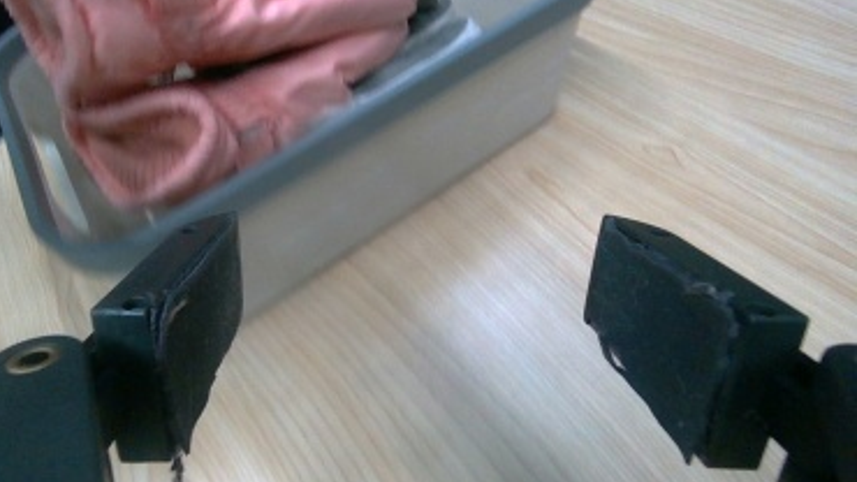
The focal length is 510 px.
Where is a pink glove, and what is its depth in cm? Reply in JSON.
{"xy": [112, 26], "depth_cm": 16.8}
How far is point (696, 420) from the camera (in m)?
0.070
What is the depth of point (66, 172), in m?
0.238
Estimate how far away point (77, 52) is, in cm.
16.6
